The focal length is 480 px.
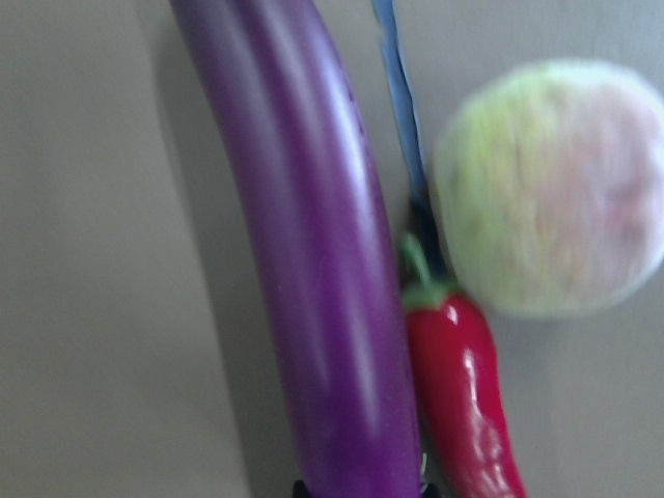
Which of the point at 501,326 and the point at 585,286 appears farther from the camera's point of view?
the point at 501,326

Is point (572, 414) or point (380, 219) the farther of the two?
point (572, 414)

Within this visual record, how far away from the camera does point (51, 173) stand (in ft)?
0.54

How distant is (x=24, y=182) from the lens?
0.538 ft

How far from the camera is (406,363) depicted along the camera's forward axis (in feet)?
0.44

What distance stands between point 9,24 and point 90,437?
145 millimetres

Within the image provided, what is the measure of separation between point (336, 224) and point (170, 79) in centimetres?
9.5

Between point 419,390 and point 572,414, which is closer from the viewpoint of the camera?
point 419,390

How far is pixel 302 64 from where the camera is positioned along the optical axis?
4.69 inches

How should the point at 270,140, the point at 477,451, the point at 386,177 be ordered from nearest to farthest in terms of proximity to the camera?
the point at 270,140
the point at 477,451
the point at 386,177

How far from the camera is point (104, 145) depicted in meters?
0.17

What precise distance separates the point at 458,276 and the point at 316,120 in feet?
0.24

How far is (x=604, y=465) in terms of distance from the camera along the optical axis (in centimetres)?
18.8

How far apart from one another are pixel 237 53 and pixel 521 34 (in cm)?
12.7

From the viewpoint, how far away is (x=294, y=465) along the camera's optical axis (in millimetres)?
172

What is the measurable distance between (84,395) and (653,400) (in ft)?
0.70

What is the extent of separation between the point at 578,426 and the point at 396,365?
10.4 cm

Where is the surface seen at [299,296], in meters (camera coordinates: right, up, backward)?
(-0.008, -0.011, -0.123)

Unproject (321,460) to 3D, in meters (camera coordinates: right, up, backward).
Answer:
(-0.003, -0.055, -0.128)

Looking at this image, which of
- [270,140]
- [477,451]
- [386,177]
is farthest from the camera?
[386,177]

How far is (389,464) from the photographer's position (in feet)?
0.42

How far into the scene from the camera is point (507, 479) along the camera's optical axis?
0.512 feet

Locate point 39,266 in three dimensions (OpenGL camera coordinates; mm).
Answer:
(-99, -5, -164)
